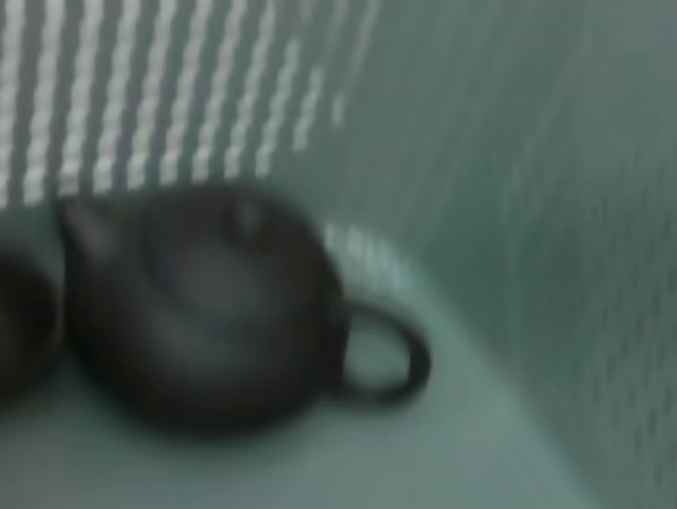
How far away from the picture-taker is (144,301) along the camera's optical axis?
39.4cm

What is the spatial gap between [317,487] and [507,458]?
0.068 meters

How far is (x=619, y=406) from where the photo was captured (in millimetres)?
421

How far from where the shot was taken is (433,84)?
0.437 m

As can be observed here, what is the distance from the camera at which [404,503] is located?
1.415 ft

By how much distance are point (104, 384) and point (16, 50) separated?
0.103m

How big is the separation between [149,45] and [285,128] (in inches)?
2.61

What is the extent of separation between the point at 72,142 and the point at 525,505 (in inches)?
7.22

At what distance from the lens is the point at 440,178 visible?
462 mm

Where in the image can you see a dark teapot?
(202, 308)

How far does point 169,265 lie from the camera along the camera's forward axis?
15.53 inches

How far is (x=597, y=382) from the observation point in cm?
42.8

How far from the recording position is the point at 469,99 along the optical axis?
1.440 ft

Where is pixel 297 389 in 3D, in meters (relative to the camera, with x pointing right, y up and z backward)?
(-0.012, -0.040, -0.403)

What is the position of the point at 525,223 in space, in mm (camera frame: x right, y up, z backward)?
(61, 10, -440)
